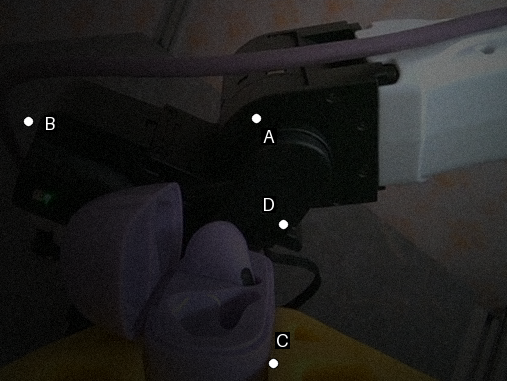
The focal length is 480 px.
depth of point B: 54.1 cm
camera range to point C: 7.2 cm
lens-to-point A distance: 18.3 cm
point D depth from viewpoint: 20.0 cm
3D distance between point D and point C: 12.9 cm
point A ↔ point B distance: 45.3 cm
